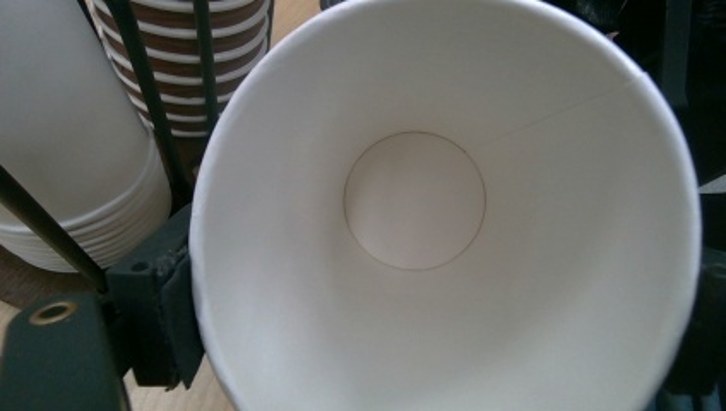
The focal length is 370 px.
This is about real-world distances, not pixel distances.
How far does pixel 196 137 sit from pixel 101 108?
0.10m

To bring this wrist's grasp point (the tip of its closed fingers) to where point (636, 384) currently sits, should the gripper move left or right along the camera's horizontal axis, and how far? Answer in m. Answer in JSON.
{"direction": "right", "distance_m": 0.036}

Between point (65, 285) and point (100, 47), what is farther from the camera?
point (65, 285)

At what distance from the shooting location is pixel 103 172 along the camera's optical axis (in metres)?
0.14

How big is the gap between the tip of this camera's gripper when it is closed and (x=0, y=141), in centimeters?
12.1

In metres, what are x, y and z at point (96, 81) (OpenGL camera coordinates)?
(-0.094, 0.044, -0.130)

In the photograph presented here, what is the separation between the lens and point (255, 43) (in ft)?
0.67

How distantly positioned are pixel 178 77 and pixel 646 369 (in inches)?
8.40

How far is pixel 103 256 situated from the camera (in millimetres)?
171

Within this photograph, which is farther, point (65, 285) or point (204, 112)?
point (204, 112)

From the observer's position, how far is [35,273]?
17.5 cm

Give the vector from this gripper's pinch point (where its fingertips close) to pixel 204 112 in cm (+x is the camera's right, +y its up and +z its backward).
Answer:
(-10.0, 5.5, -10.0)

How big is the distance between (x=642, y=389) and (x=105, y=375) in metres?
0.08

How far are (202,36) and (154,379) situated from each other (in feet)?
0.51

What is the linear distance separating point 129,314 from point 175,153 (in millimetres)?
148

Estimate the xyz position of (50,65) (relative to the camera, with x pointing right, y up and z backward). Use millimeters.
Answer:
(-94, 42, -111)

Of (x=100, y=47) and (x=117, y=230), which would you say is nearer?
(x=100, y=47)

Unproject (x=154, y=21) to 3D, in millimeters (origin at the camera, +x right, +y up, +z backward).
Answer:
(-93, 82, -164)

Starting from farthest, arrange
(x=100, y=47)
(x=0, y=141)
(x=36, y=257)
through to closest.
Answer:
(x=36, y=257), (x=100, y=47), (x=0, y=141)

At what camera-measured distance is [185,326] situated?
0.07 m

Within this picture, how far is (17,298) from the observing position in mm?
169

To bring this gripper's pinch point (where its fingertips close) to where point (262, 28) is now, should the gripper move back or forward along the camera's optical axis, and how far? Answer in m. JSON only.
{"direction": "forward", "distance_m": 0.091}

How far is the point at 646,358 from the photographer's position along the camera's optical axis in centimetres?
6.2

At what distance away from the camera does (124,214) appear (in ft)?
0.54

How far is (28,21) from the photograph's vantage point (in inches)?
3.97

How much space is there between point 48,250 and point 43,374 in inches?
5.65

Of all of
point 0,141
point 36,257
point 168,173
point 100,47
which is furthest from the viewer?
point 168,173
